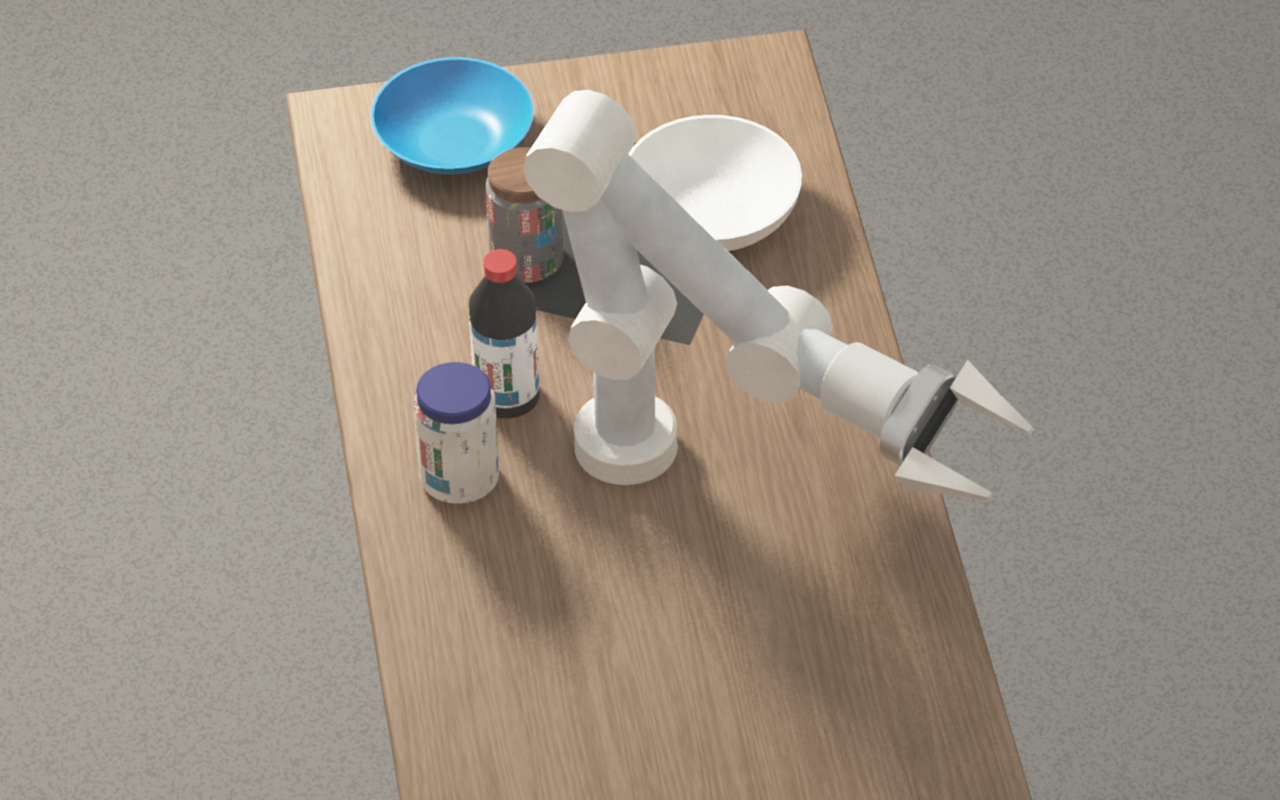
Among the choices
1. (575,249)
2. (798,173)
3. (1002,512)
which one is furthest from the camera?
(1002,512)

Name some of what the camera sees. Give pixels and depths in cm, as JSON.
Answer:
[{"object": "bottle", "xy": [505, 335], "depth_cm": 384.2}, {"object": "jar", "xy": [456, 432], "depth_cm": 377.3}]

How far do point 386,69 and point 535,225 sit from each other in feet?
5.34

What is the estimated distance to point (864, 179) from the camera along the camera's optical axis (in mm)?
5413

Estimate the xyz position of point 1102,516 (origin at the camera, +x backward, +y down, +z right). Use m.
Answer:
(-5.004, 0.140, 0.557)

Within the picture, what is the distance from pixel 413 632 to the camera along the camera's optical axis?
12.285 ft

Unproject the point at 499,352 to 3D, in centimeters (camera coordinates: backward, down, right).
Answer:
(-385.8, -4.4, -13.1)

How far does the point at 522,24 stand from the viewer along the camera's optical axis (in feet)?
18.48

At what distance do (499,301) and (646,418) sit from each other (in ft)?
0.57

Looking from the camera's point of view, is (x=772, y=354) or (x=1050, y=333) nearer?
(x=772, y=354)

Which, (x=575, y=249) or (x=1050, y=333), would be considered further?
(x=1050, y=333)

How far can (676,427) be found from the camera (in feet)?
12.70

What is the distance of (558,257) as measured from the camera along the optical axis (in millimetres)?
4041

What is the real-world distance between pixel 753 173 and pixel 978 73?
1.48 meters

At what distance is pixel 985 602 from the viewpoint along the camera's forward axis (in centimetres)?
491.4

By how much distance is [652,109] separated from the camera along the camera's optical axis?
4.21 metres

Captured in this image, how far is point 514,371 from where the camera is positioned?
387.9 centimetres

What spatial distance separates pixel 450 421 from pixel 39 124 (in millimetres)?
1891
